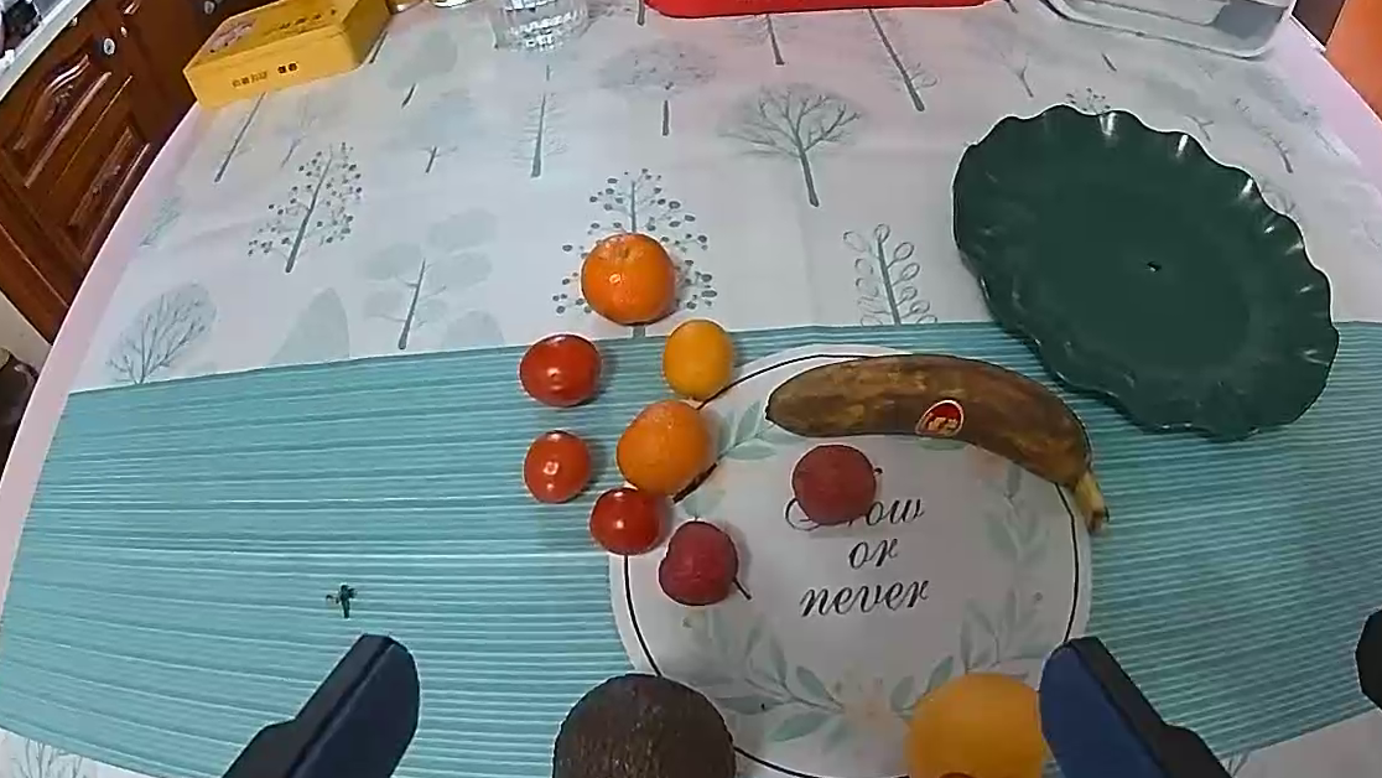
A curtain is raised over the photo from its bottom edge. Which of the small orange fruit @ (x=665, y=444) or the avocado gets covered first?
Answer:
the avocado
From the camera's view, the space between the small orange fruit @ (x=665, y=444) and the banana lies on which side of the banana, right or left?
Answer:
left
To retreat from the banana, should a gripper at the image's centre head left or right in the picture?
Answer:
left
